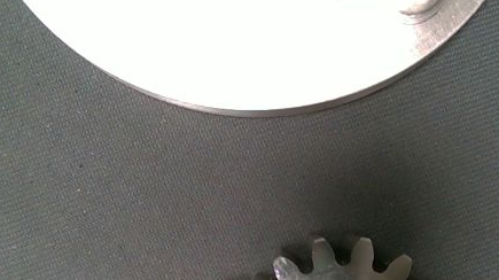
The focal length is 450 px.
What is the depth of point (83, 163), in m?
0.108
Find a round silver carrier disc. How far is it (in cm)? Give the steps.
Pixel: (295, 16)
Edge pixels: (38, 16), (469, 16)
Size in the image = 469 − 38 = 431 px
Physical size ≈ 10.4 cm
Depth = focal length × physical size / size in the image = 450 × 10.4 / 431 = 10.9 cm
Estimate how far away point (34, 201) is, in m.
0.107
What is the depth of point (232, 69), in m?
0.105
